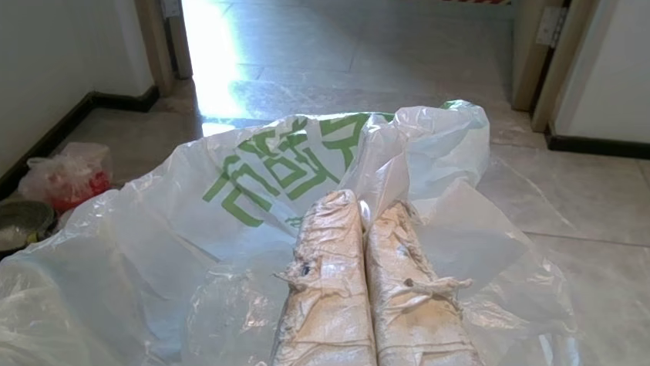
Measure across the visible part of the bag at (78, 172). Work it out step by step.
Physical size ≈ 20.7 cm
Edges: (22, 195), (109, 160)
Apparent size = sqrt((109 - 22)^2 + (195 - 160)^2) = 94 px
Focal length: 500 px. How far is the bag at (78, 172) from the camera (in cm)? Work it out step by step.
Depth = focal length * physical size / apparent size = 500 * 20.7 / 94 = 110.1 cm
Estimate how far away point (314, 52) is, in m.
1.862
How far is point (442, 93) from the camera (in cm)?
163.9
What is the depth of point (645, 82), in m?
1.230
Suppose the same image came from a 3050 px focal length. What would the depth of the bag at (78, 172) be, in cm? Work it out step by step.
Depth = focal length * physical size / apparent size = 3050 * 20.7 / 94 = 671.6 cm
